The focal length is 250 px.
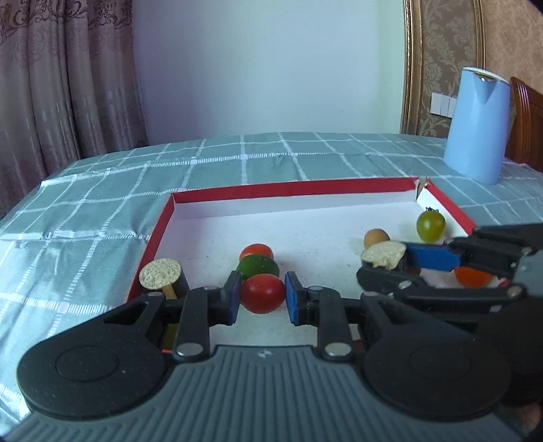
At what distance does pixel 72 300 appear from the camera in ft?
0.572

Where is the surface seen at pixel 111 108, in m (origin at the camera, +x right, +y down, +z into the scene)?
(-0.699, -0.489, 0.922)

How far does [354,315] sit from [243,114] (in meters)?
1.108

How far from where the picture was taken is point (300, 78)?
948 millimetres

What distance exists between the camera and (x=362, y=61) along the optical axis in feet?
2.802

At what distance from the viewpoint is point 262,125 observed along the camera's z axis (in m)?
1.091

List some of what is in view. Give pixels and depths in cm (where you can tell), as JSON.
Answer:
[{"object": "red tomato", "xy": [262, 292], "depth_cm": 12.9}, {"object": "shallow red tray", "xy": [291, 186], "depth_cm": 27.9}, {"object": "teal checked tablecloth", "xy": [102, 204], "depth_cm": 32.2}, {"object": "pale blue jug", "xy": [476, 124]}, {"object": "carved wooden chair", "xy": [524, 122]}]

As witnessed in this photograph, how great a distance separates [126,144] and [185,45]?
547mm

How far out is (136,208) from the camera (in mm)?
307

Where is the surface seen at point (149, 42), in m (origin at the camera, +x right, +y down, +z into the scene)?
(-0.549, -0.823, 0.904)

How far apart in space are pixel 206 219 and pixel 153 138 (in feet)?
3.670

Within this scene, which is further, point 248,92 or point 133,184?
point 248,92

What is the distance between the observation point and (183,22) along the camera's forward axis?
0.848 meters

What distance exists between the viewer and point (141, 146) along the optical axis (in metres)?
1.175

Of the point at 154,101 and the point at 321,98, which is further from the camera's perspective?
the point at 154,101

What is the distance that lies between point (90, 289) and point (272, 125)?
103.1 cm

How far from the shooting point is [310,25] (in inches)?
31.89

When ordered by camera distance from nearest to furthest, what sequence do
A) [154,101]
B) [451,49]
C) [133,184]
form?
[133,184]
[451,49]
[154,101]
